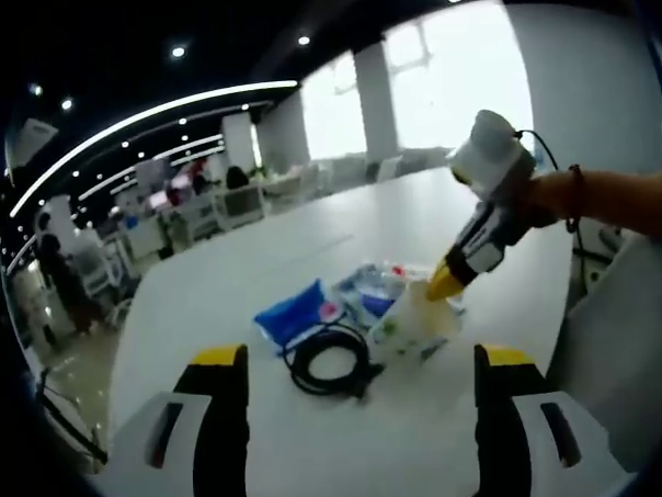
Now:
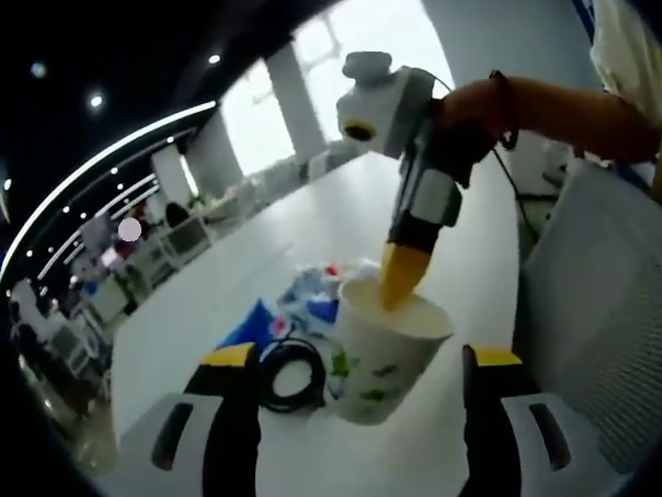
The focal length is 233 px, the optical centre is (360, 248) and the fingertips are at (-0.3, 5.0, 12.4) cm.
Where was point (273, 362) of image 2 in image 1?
[313, 345]
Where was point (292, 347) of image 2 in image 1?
[337, 333]
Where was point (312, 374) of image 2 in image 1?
[357, 363]
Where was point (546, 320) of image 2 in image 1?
[579, 364]
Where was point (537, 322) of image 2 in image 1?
[574, 362]
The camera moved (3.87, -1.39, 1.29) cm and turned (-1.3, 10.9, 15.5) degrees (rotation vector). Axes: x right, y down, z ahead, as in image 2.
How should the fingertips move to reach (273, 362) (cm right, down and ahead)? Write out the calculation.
In image 1: (313, 345)
Lens distortion: too large to triangulate
Depth by eye ≈ 27.8 cm
Right of the camera ≈ -11.9 cm
Down from the camera ≈ 15.7 cm
From the fingertips = (right, down, depth) - fingertips = (-11.9, 15.7, 27.8) - (-0.3, 5.0, 12.4) = (-11.6, 10.7, 15.4) cm
Between the fingers? no
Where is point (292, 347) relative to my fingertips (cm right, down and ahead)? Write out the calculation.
In image 1: (337, 333)
Lens distortion: too large to triangulate
Depth by eye ≈ 29.3 cm
Right of the camera ≈ -9.4 cm
Down from the camera ≈ 13.6 cm
From the fingertips = (right, down, depth) - fingertips = (-9.4, 13.6, 29.3) - (-0.3, 5.0, 12.4) = (-9.1, 8.6, 16.9) cm
Between the fingers? no
